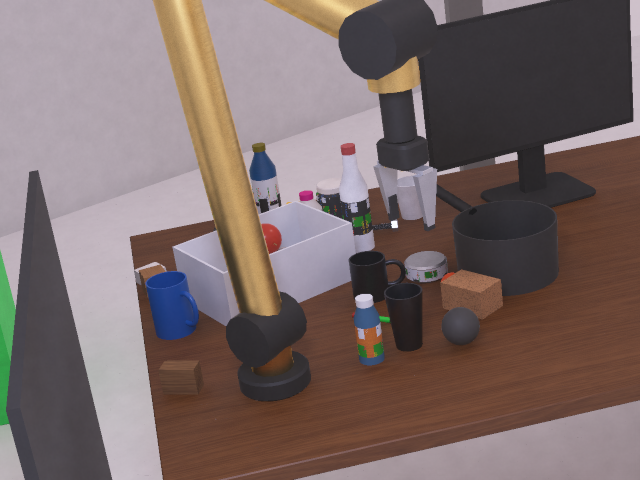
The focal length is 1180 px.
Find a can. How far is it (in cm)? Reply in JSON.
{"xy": [426, 267], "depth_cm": 229.9}
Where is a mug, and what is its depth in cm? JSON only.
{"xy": [372, 274], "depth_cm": 224.0}
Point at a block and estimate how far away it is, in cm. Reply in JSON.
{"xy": [181, 377], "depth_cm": 201.9}
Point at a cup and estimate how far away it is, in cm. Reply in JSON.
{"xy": [408, 199], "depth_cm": 259.8}
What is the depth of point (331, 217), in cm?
238.3
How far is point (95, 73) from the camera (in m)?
5.515
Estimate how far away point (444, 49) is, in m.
2.456
